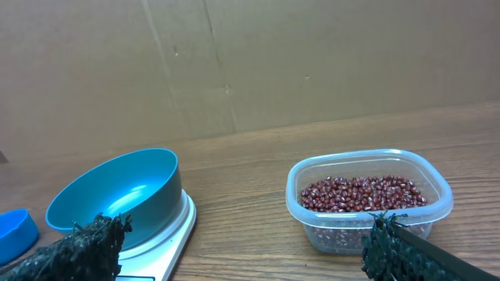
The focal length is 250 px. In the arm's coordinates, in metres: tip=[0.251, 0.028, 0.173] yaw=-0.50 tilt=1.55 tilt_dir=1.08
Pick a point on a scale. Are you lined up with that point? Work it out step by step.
Scale: pixel (148, 261)
Going straight down, the gripper lands: below the picture
Offset right in the picture ≈ -0.158 m
Offset up in the picture ≈ 0.138 m
Picture right, in the arm's axes = (cos(yaw), sin(yaw)) = (cos(-0.50), sin(-0.50)) = (0.878, -0.479)
Picture up, in the arm's axes = (-sin(yaw), cos(yaw)) = (0.479, 0.878)
Move = offset right × picture right + offset up × picture up = -0.158 × (0.878, -0.479) + 0.138 × (0.479, 0.878) = (-0.073, 0.197) m
Goal = tip + move = (0.251, 0.028) + (-0.073, 0.197) = (0.178, 0.225) m
Length of the move = √((-0.073)² + 0.197²) = 0.210 m
Lined up (within 0.02 m)? 0.210 ≥ 0.02, so no
